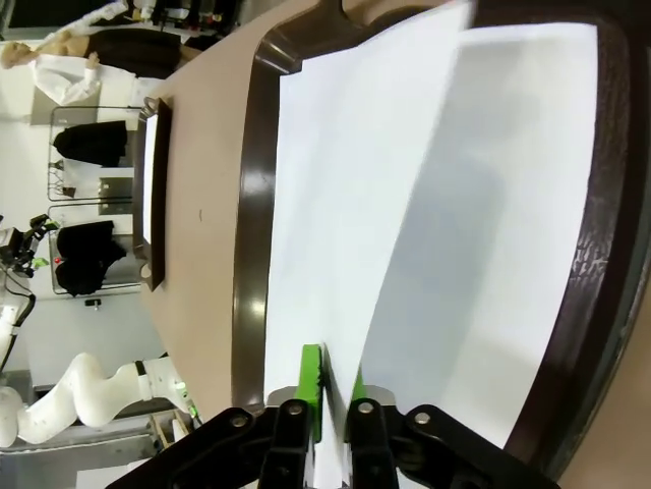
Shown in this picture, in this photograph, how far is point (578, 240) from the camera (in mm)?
118

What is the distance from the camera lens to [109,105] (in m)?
3.683

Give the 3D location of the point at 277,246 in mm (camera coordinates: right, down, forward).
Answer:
(-41, -8, 299)

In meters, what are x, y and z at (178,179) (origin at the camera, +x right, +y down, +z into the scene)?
(-0.241, -0.124, 0.556)

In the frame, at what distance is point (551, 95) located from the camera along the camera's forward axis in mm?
118

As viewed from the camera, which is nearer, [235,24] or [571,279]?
[571,279]

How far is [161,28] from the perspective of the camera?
2429 mm

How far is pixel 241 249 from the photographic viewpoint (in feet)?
1.021

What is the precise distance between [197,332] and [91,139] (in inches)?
162.01

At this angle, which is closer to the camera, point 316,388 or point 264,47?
point 316,388

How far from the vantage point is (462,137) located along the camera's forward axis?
15.6cm

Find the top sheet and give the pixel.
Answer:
(356, 204)

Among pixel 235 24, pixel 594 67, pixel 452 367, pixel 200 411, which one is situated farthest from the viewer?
pixel 235 24

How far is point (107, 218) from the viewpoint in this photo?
4185mm

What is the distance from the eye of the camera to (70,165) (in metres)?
3.634

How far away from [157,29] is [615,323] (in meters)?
3.369

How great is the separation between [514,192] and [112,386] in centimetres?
102.1

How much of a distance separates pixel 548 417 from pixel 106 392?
100.1 cm
